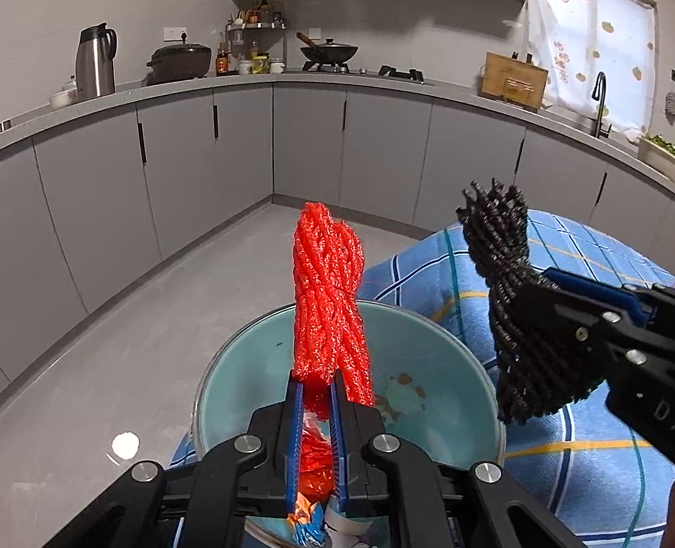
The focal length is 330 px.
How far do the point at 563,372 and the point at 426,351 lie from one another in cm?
18.6

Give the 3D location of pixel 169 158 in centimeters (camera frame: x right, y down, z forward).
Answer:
(-62.5, -45.2, 109.5)

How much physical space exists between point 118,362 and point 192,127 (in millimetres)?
923

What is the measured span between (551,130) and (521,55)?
70.0 cm

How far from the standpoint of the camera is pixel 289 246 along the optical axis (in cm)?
154.8

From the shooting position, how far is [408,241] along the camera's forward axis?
166.5 centimetres

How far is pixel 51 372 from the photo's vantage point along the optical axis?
2.560 feet

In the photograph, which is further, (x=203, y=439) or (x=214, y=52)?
(x=214, y=52)

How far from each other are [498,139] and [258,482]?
5.019ft

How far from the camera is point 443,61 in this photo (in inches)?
62.56

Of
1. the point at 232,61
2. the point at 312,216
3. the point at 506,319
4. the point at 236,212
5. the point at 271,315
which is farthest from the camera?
the point at 232,61

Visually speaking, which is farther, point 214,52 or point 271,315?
point 214,52

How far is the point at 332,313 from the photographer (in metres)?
0.137

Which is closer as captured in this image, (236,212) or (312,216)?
(312,216)

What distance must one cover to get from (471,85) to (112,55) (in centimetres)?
177.6

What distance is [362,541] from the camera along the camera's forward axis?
255 millimetres

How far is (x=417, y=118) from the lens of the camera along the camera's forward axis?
53.33 inches

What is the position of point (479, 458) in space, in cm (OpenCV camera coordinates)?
(10.5, 13.0, 19.7)

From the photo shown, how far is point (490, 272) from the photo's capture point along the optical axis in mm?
154

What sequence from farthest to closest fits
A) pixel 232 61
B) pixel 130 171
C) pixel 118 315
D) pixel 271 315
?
pixel 232 61, pixel 118 315, pixel 130 171, pixel 271 315

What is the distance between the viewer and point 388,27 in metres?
1.589

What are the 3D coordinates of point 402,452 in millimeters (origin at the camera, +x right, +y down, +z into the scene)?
(17, 44, 73)

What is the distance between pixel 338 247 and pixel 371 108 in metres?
1.465
